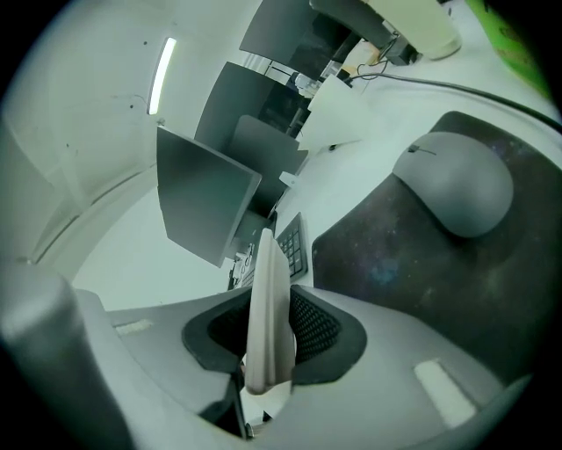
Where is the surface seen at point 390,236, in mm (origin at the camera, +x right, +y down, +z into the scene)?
(96, 12, 97)

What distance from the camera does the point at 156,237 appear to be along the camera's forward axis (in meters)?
1.320

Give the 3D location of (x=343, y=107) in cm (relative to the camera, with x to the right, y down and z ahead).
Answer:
(10.2, -18.7, 16.2)

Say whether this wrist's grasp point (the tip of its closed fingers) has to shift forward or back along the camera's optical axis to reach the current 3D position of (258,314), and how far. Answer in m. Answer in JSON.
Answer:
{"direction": "back", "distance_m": 0.038}

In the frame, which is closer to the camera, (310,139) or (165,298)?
(310,139)

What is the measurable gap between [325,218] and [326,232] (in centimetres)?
3.1

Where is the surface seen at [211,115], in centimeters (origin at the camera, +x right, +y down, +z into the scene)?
(-27.4, -42.5, 40.3)

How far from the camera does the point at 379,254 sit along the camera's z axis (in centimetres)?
10.1

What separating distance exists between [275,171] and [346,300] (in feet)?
1.388

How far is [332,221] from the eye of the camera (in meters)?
0.188

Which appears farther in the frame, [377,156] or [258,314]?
[377,156]

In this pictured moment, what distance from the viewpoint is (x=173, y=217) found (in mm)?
427

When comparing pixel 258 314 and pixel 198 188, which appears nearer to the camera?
pixel 258 314

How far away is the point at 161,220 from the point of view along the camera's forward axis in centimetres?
147.5

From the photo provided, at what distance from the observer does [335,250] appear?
155 mm

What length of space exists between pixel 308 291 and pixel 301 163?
1.304 ft

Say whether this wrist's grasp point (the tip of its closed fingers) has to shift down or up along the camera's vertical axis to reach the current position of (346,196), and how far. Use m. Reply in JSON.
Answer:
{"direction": "up", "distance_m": 0.092}

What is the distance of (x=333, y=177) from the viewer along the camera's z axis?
0.232m

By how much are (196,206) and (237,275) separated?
0.522 meters

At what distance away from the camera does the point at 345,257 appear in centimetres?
13.7

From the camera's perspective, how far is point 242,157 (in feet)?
1.294

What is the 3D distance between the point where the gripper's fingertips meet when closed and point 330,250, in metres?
0.094

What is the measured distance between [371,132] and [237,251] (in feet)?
2.642

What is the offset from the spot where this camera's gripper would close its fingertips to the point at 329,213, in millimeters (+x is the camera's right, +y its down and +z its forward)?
(85, -69, 95)

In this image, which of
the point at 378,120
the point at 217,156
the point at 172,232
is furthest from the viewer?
the point at 172,232

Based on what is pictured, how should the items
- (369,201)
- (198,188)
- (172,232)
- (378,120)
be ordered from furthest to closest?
(172,232) > (198,188) > (378,120) > (369,201)

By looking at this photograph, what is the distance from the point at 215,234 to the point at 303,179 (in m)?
0.344
